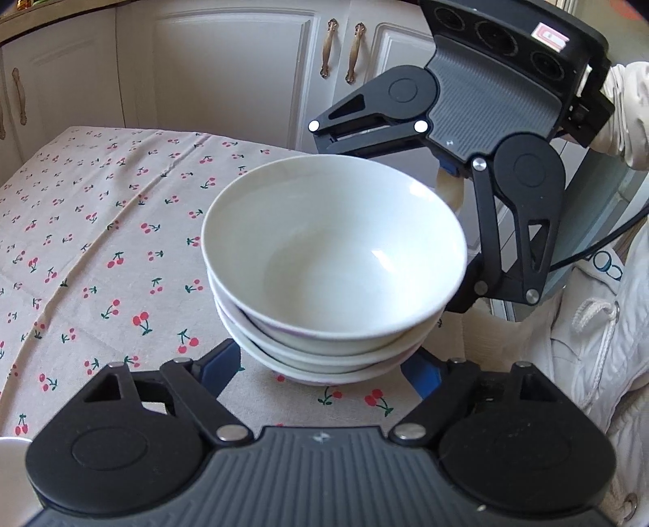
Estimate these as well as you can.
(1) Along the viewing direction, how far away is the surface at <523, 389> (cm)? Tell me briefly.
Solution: It's 7.9cm away.
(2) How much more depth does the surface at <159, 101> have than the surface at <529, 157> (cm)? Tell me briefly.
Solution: The surface at <159, 101> is 54.0cm farther back.
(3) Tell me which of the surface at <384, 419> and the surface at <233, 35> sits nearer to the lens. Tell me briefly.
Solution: Going with the surface at <384, 419>.
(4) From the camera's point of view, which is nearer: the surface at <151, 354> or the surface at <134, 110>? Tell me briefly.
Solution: The surface at <151, 354>, I think.
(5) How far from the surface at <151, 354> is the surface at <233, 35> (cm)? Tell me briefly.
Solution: The distance is about 69.3cm.
